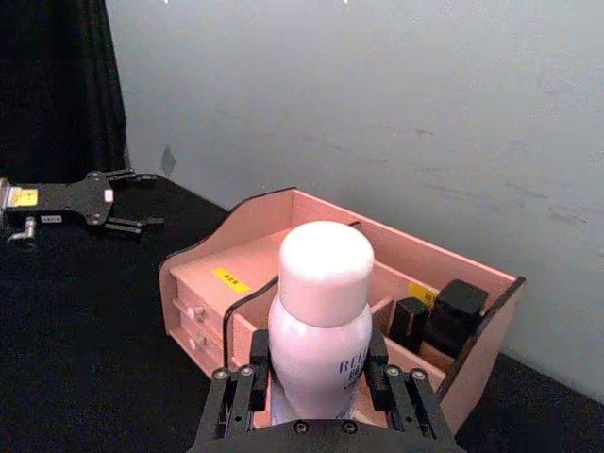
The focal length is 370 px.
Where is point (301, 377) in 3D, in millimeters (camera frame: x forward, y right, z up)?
(137, 1, -56)

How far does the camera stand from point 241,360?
12.59 inches

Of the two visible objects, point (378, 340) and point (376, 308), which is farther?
point (376, 308)

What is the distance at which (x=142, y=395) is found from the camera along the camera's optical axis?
33.7 centimetres

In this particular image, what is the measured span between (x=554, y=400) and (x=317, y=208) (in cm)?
31.0

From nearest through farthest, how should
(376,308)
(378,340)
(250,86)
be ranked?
(378,340) → (376,308) → (250,86)

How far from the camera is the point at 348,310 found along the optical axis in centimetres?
12.7

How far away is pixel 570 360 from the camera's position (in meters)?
0.39

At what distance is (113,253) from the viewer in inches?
22.11

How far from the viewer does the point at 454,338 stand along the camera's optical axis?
0.25 meters

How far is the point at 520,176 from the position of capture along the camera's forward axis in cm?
37.2

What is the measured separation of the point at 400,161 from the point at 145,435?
15.34 inches

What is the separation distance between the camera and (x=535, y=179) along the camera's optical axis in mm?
364

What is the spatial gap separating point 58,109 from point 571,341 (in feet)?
3.48

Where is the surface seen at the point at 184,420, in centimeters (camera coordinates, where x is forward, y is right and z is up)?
(31.8, -9.9, -16.7)

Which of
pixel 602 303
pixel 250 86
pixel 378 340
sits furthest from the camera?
pixel 250 86

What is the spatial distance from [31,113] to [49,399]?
0.75 m

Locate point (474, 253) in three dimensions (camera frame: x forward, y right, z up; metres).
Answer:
(0.426, 0.201, -0.031)

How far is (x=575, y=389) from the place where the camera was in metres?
0.39

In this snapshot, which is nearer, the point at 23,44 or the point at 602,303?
the point at 602,303

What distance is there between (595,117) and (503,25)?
119 millimetres

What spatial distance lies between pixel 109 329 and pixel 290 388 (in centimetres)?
34.3

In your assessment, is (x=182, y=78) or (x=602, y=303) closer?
(x=602, y=303)
